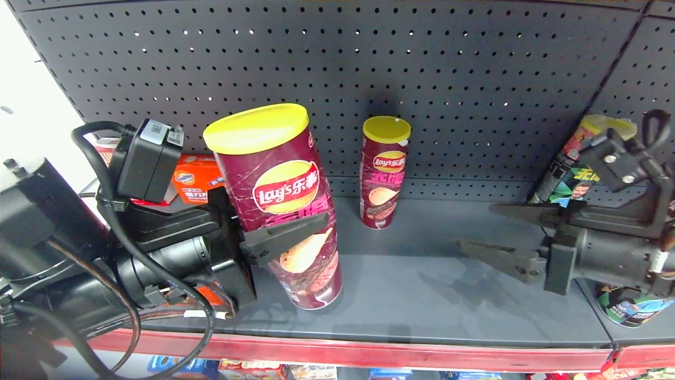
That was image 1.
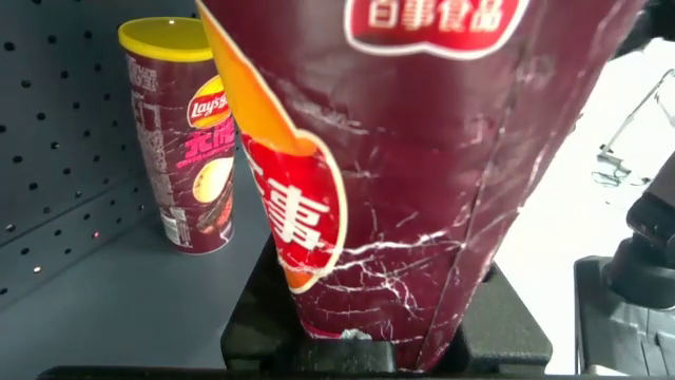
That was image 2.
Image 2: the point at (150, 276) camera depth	32 cm.
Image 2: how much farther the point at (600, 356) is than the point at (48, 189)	14 cm.
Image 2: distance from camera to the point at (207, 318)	29 cm.
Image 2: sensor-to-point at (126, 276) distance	32 cm.
